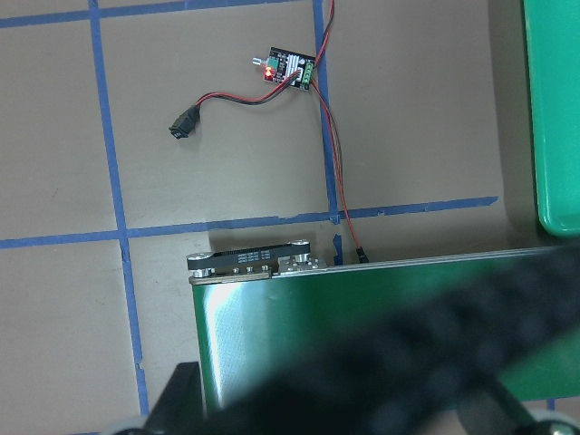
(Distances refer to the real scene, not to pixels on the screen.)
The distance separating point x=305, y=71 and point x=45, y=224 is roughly 335 millimetres.
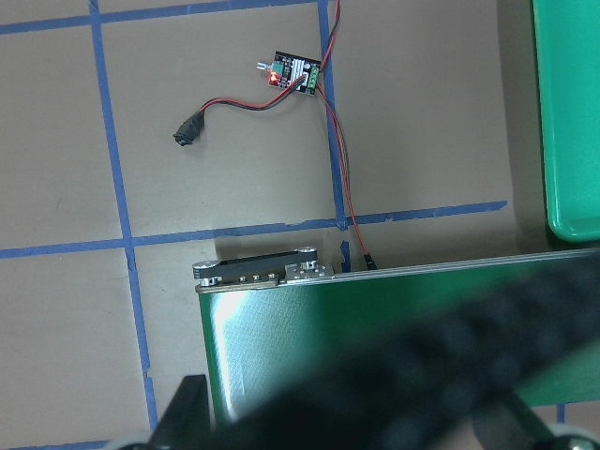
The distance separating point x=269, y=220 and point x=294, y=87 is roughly 145 millimetres.
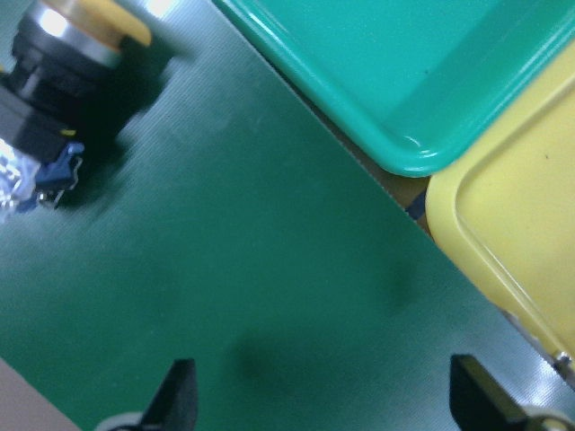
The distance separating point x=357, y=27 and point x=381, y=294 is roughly 138 millimetres.
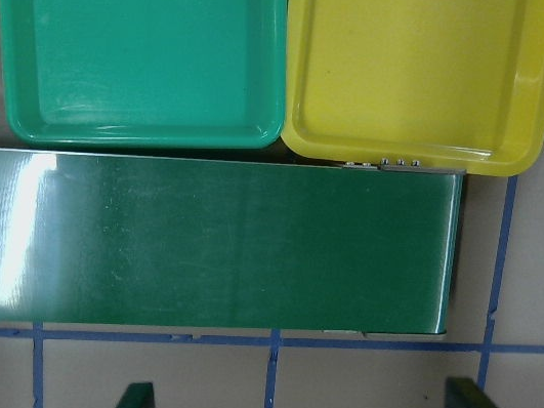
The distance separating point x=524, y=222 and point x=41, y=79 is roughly 515 millimetres.
